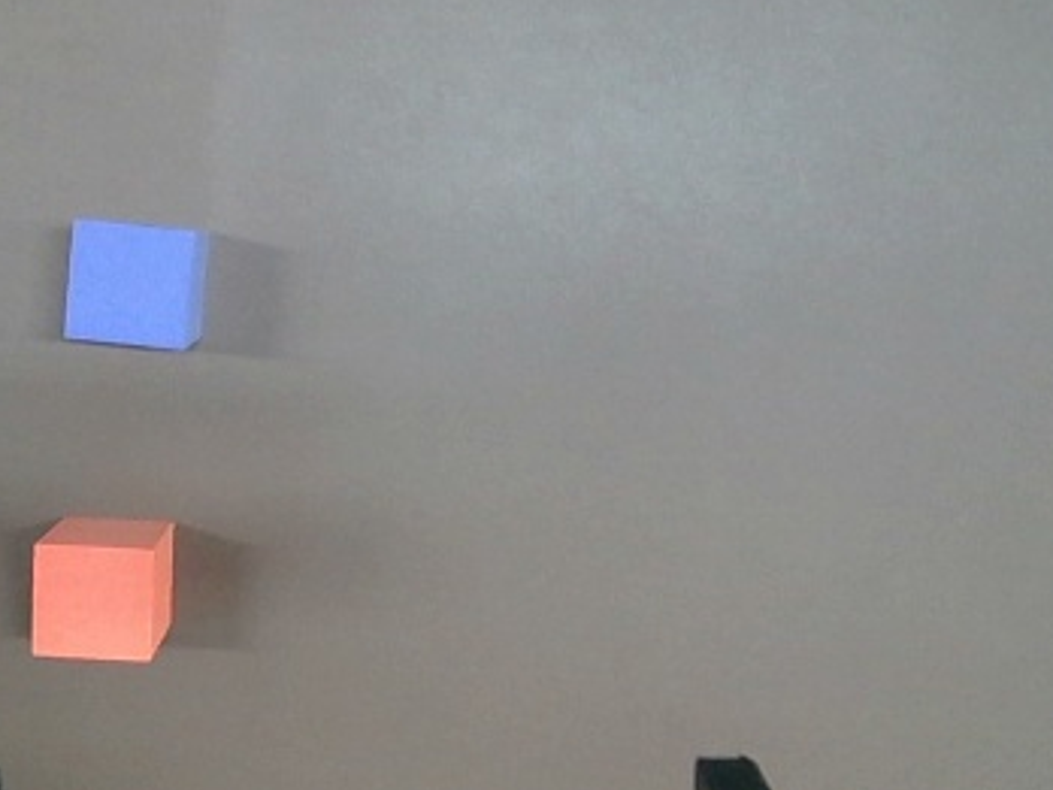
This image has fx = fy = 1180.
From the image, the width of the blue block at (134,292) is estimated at 6.6 cm.
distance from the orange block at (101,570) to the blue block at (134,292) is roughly 14.5 cm
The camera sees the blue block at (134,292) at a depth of 58.6 cm.
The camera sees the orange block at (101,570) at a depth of 60.2 cm.
